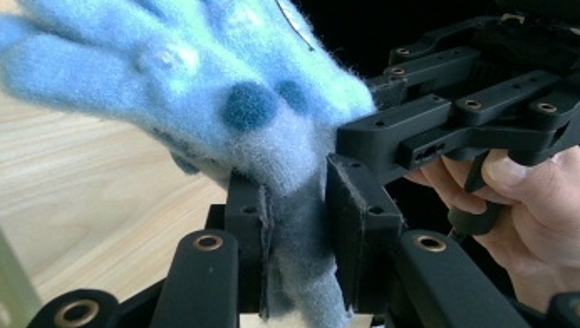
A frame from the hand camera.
Q: Find which of point column 12, row 179 and point column 252, row 97 lies farther from the camera. Answer in a sentence.
A: Point column 12, row 179 is the more distant one.
Q: What's the length of the vector from point column 156, row 74 to the grey-blue cuff at column 299, row 245? Answer in a sentence.
A: My estimate is 51 mm.
Q: Point column 101, row 47 and point column 493, row 101: which one is nearer to the camera? Tell me briefly.
A: Point column 101, row 47.
Q: Say the depth of the grey-blue cuff at column 299, row 245. Answer in a sentence.
A: The camera is 86 mm from the grey-blue cuff at column 299, row 245.
Q: How far do you reckon point column 12, row 179 is from point column 101, row 47? Tell me briefly.
A: About 166 mm, straight-line.
Q: At what distance from the camera does point column 156, row 74 appear? Tell me briefly.
A: About 80 mm.
Q: Estimate depth: point column 285, row 194. Tell me briefly.
A: Approximately 85 mm.
